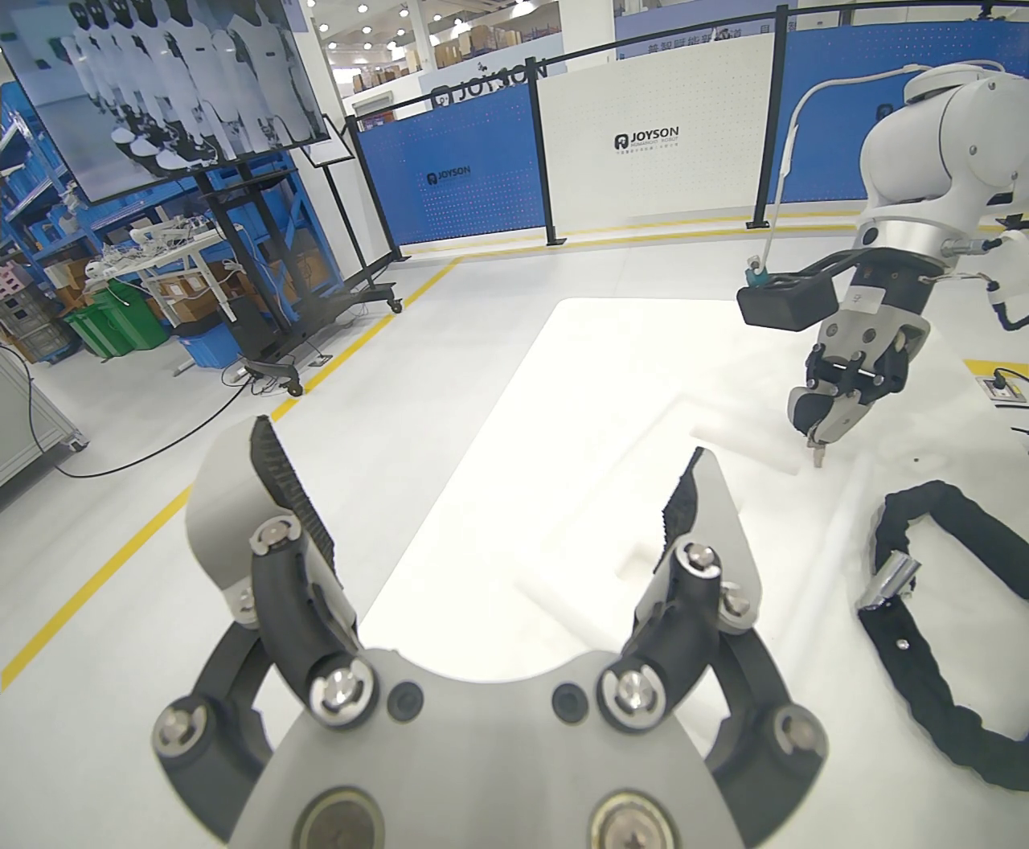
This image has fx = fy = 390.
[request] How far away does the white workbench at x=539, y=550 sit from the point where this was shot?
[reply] 344 millimeters or so.
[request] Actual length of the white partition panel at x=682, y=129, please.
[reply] It's about 1336 millimeters long.
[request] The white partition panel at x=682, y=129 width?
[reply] 914 millimeters
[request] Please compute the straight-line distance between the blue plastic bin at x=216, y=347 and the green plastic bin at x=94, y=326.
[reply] It comes to 1780 millimeters.
